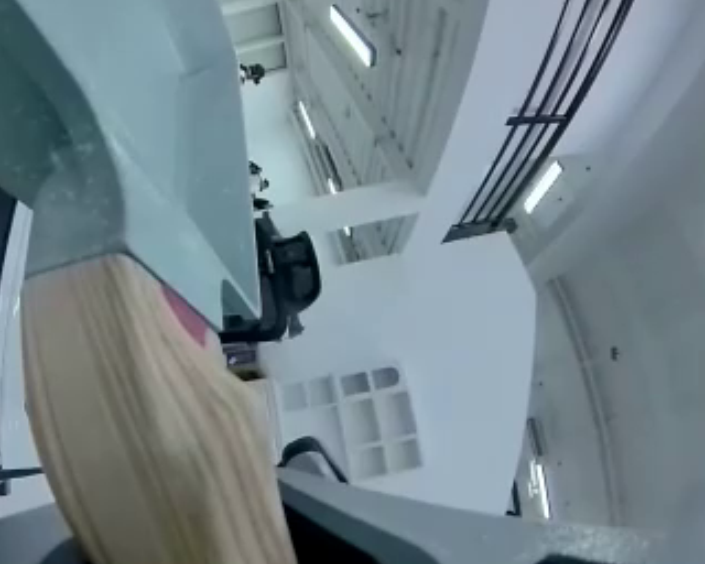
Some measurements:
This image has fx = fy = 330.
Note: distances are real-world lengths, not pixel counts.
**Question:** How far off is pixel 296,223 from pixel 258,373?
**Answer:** 1.35 m

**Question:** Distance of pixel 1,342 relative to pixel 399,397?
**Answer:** 3.01 m

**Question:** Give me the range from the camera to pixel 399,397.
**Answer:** 2.91 m

